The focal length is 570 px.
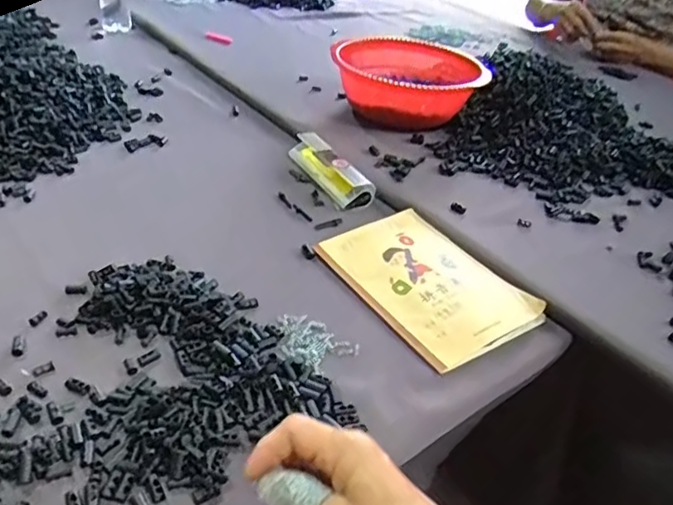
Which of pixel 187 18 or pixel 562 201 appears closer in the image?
pixel 562 201

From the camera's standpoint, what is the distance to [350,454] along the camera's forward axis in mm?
309

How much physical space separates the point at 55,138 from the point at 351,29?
0.797m

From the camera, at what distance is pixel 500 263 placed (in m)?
0.660

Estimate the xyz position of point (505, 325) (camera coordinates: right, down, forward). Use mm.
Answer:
(166, 71, 558)

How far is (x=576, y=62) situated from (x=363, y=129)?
2.343 ft

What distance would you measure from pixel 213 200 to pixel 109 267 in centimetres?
19.2

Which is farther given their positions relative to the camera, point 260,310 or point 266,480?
point 260,310

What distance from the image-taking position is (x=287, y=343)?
1.686 ft

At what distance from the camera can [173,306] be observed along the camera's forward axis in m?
0.524

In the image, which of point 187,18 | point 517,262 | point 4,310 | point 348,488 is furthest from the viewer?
point 187,18

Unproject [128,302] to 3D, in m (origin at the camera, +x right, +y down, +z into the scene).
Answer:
(-0.192, 0.046, 0.520)

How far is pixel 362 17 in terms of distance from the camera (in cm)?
142.4

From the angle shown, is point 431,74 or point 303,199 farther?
point 431,74

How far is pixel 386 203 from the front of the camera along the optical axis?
73.9cm

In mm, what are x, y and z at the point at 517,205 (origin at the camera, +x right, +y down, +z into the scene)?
(230, -60, 728)

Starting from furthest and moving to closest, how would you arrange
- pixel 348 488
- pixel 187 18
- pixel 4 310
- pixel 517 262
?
pixel 187 18, pixel 517 262, pixel 4 310, pixel 348 488

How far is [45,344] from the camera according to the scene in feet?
1.601

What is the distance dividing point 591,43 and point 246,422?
50.21 inches

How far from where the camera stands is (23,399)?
1.436ft

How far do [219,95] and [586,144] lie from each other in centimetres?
61.0

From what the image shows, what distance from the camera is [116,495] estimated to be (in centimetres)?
38.2

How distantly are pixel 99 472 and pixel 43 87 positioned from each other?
637 millimetres
